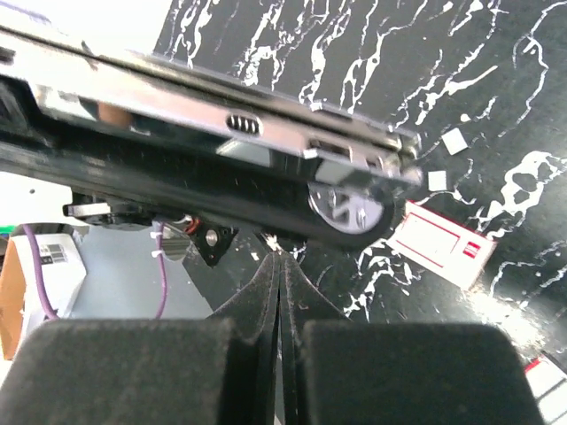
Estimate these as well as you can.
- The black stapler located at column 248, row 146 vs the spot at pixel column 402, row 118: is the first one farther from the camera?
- nope
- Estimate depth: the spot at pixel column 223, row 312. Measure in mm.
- 84 mm
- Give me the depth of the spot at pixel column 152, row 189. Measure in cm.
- 9.3 cm
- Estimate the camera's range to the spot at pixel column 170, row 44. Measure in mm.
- 524 mm
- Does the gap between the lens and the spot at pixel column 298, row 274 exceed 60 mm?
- yep
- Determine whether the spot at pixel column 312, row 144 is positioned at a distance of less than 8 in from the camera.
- yep
